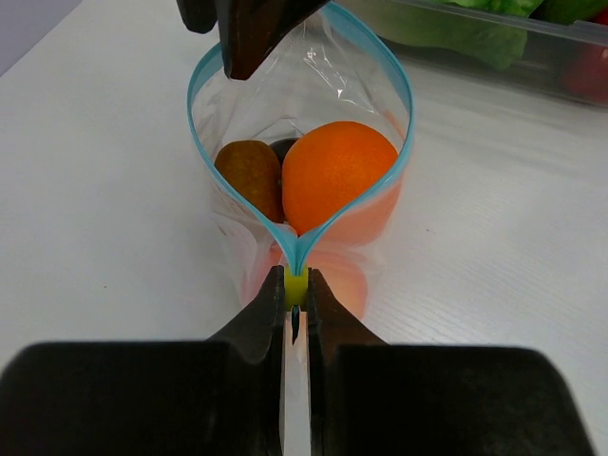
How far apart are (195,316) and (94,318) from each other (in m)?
0.088

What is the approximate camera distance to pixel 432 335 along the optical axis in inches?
10.87

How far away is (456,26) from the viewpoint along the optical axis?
293 millimetres

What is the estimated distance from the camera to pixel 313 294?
110 millimetres

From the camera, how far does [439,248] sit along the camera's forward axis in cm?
29.9

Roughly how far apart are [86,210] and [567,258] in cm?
41.5

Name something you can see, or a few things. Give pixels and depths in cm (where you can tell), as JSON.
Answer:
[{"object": "round glossy orange toy fruit", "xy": [337, 171], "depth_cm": 20.7}, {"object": "thin light blue press-seal zipper", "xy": [407, 142]}, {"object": "brown oval toy fruit", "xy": [249, 176], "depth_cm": 22.1}]

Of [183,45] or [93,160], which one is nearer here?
[93,160]

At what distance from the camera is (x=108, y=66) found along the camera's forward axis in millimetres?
405

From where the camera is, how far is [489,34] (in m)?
0.291

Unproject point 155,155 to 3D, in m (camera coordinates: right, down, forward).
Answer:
(-0.146, -0.074, 0.358)

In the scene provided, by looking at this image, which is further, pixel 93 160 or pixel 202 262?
pixel 93 160

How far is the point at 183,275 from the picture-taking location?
0.312m

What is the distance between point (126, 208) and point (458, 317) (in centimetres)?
30.0

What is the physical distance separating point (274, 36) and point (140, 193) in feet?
0.804

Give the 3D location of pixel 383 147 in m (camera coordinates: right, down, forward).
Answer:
(0.046, -0.050, 0.219)

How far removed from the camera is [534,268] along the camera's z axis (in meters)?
0.286
